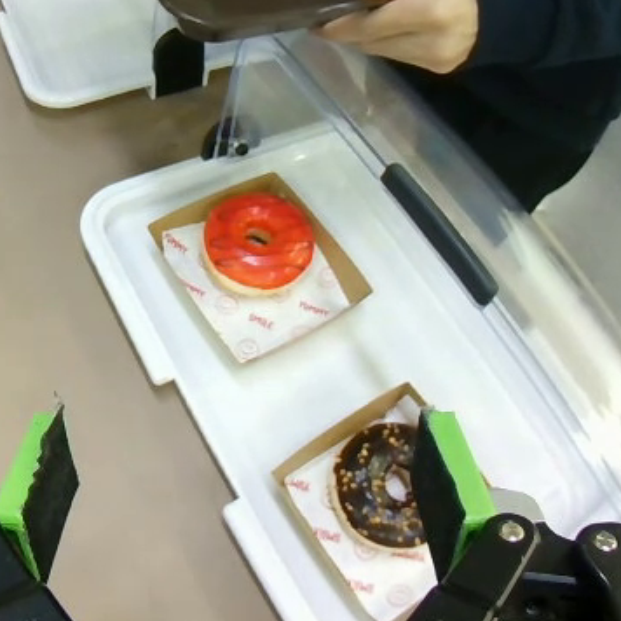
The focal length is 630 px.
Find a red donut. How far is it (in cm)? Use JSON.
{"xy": [257, 232], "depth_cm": 50.8}
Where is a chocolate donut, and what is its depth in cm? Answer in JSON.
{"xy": [381, 520], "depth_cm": 39.2}
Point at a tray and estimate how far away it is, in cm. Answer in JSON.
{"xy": [218, 0], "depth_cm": 37.3}
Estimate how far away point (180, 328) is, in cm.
48.5
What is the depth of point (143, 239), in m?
0.521
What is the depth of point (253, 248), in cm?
49.7
